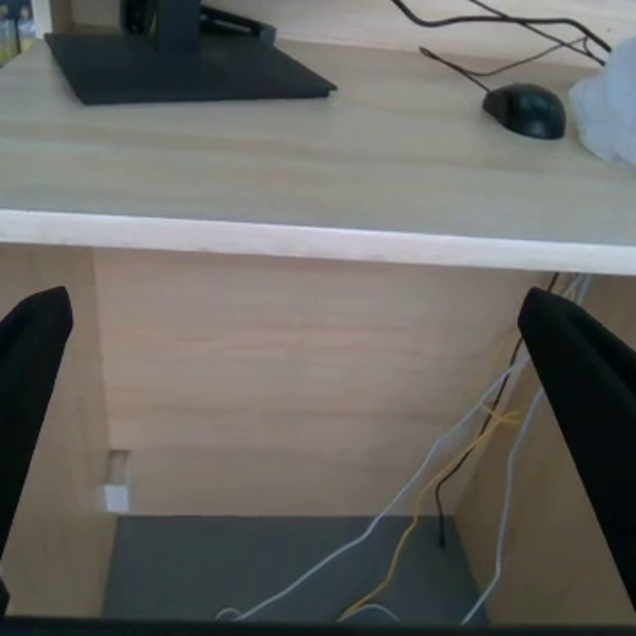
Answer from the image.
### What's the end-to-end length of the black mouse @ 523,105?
0.07m

